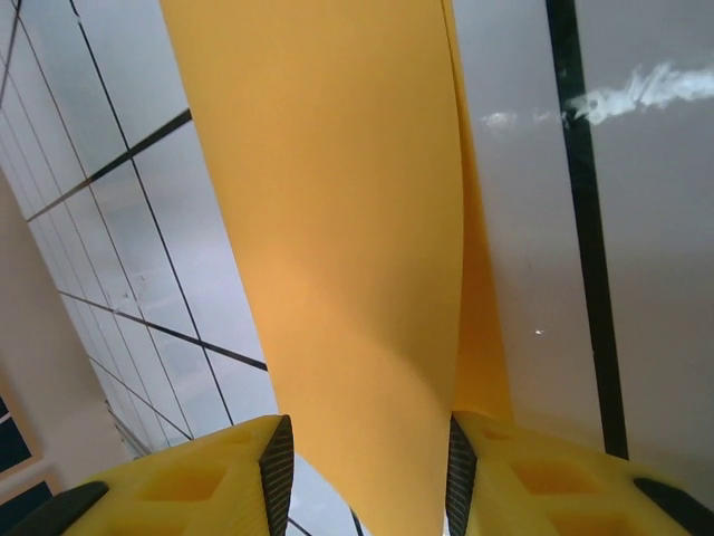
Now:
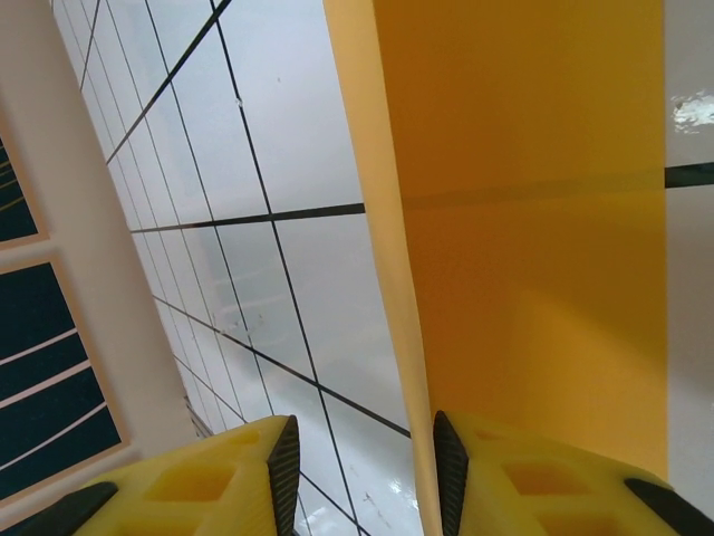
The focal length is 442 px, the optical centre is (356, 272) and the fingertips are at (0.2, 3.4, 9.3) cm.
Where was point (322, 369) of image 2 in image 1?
[200, 322]
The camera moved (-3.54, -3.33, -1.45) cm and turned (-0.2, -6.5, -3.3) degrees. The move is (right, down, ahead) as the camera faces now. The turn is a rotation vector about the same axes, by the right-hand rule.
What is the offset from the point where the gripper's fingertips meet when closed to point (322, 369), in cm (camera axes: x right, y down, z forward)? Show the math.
Match in image 1: (200, 322)
Lens distortion: small
Corrected for the turn = (200, 322) rotated by (0.2, 6.5, 3.3) degrees = (252, 311)
Disparity in x = 252 - 322 = -70 px
Pixels from centre = 252 - 356 = -104 px
Depth = (focal length × move right - pixels from centre × move ahead) / disparity = (442 × (-3.54) - (-104) × (-1.45)) / (-70) = (-1564.68 - 150.8) / (-70) = -1715.48 / (-70) = 24.5 cm
Right of the camera = (x - centre x) × depth / focal length = (322 - 356) × 24.5 / 442 = -1.9 cm
Down from the camera = (y - centre y) × depth / focal length = (369 - 272) × 24.5 / 442 = 5.4 cm
From the fingertips = (right, down, depth) - fingertips = (-1.9, 5.4, 24.5) - (0.2, 3.4, 9.3) = (-2.1, 2.0, 15.2) cm
Between the fingers? no
